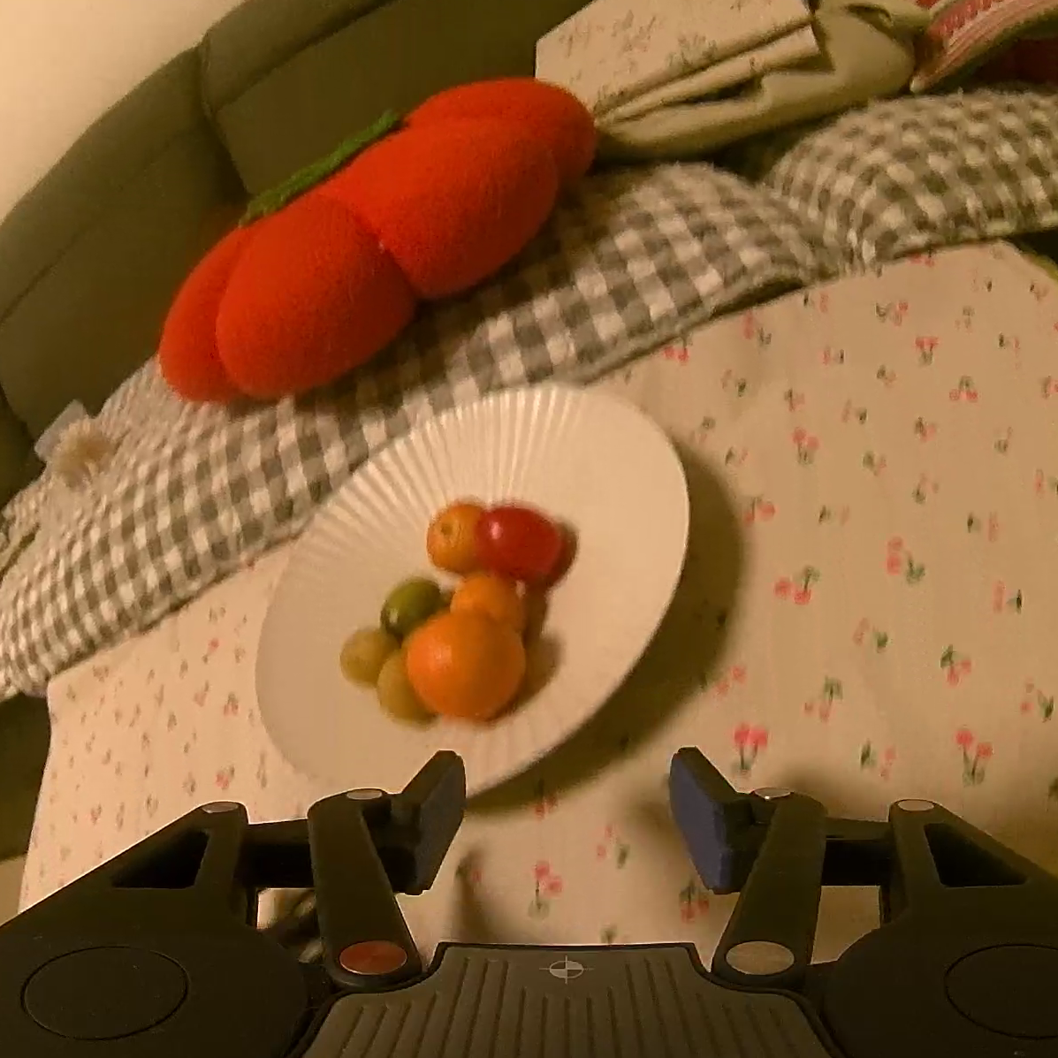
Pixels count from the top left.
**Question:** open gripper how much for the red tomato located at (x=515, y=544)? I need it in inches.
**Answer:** approx. 1.5 in

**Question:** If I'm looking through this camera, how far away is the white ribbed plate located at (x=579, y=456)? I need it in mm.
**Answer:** approx. 290 mm

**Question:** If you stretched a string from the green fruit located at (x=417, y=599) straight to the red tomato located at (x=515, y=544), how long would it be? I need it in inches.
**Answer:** approx. 2.1 in

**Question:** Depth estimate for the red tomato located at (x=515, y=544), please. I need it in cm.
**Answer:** approx. 26.5 cm

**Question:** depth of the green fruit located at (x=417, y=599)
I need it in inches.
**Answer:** approx. 11.2 in

